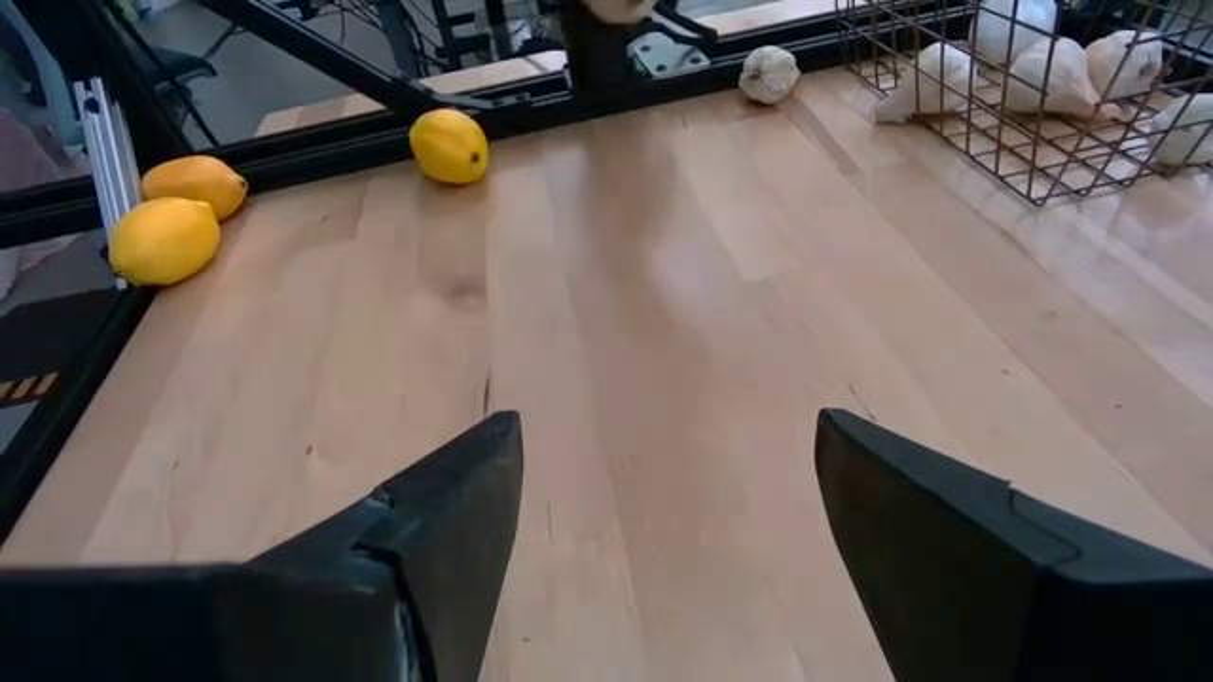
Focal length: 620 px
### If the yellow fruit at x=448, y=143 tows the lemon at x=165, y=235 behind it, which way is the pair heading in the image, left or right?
right

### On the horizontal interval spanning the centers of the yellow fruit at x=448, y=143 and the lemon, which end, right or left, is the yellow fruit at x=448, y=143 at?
right

